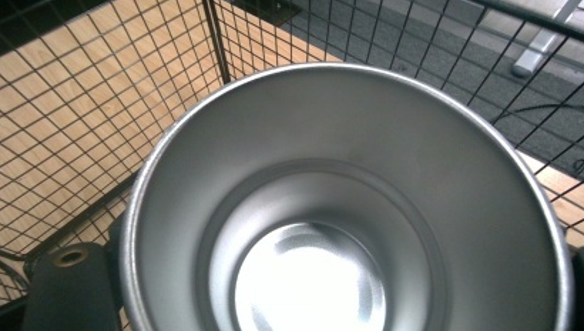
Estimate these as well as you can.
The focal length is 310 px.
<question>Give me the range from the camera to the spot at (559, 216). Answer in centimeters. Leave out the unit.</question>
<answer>23.2</answer>
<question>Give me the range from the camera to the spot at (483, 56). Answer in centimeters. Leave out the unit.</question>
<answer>136.5</answer>
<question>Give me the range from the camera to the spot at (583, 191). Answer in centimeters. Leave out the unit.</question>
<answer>24.4</answer>
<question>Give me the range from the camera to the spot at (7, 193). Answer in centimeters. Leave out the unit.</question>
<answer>24.7</answer>
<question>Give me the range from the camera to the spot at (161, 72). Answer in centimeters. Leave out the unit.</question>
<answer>32.3</answer>
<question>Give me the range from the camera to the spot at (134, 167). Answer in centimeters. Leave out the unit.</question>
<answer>25.8</answer>
